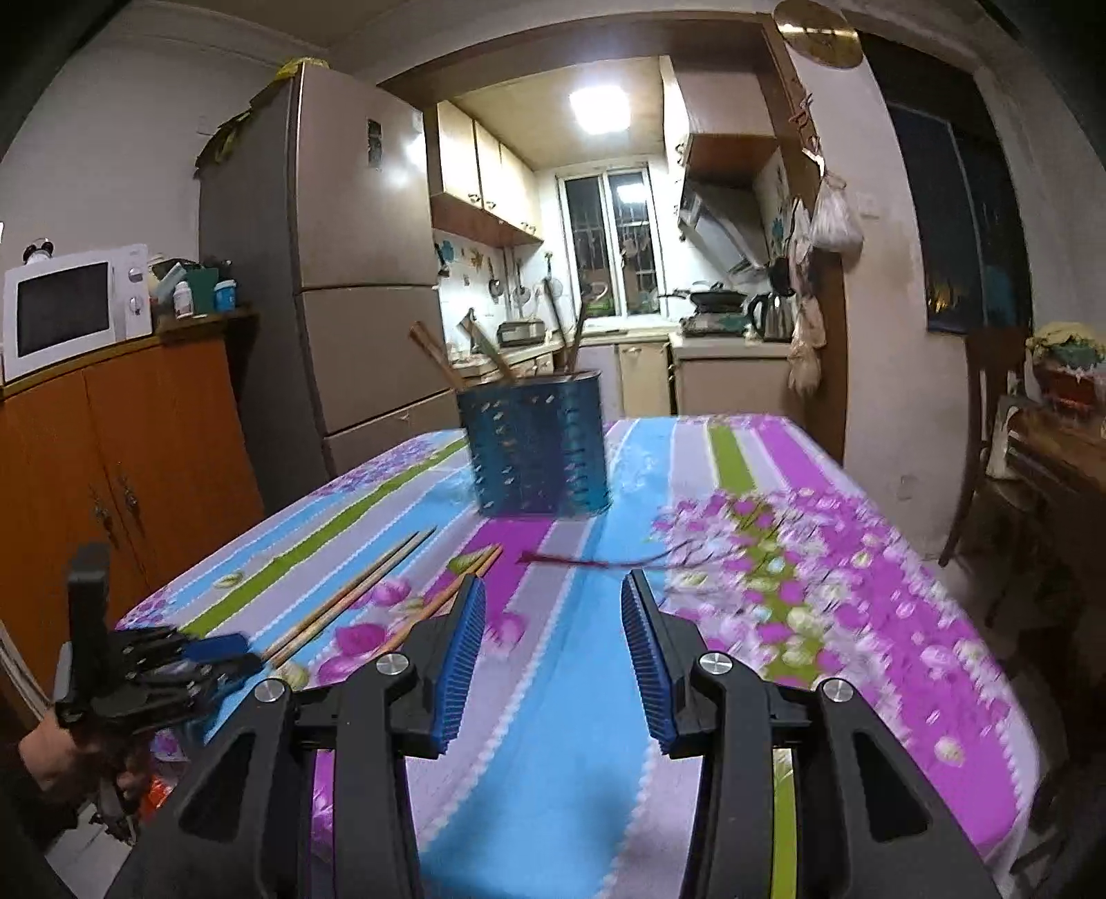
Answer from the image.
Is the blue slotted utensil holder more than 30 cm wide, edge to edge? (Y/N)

N

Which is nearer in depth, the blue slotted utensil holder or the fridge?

the blue slotted utensil holder

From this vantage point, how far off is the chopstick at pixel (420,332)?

about 40.1 cm

